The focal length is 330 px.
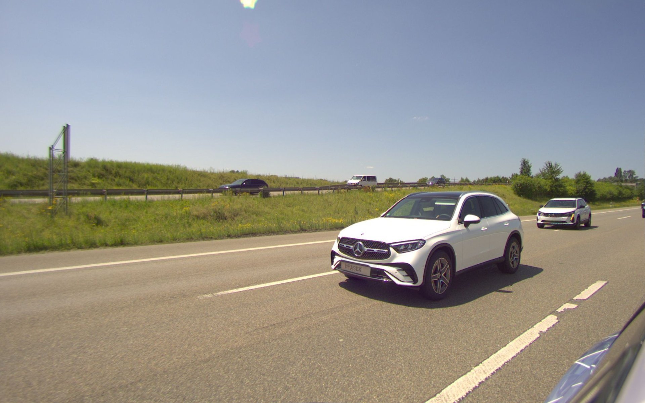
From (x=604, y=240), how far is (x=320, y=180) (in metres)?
37.7

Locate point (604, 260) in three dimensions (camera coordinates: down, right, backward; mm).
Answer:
(1485, 7004, -8156)

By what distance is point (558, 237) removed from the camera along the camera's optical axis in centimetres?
1313

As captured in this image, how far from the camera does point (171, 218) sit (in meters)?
16.7

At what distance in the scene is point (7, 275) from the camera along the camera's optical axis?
634cm

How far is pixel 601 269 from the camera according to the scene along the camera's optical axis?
710 centimetres

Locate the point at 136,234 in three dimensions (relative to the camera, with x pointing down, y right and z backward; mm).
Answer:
(1261, -6390, -11731)

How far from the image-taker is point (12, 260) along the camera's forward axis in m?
7.89

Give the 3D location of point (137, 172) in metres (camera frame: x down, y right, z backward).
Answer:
(-2.23, -16.74, -30.98)

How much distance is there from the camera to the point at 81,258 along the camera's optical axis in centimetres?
818

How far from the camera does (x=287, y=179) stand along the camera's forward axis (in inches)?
1728

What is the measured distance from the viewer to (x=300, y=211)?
74.2 feet

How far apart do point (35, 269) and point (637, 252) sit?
15193 mm

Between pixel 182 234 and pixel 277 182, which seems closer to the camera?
pixel 182 234

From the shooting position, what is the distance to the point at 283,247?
10283 mm

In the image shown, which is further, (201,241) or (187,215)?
(187,215)

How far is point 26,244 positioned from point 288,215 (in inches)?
532

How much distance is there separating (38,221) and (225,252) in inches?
362

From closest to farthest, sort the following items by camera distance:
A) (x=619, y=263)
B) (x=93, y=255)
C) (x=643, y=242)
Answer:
(x=619, y=263) < (x=93, y=255) < (x=643, y=242)

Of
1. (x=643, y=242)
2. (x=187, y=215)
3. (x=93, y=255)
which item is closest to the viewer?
(x=93, y=255)

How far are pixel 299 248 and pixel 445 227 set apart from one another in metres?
5.51

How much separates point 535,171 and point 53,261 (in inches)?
2989
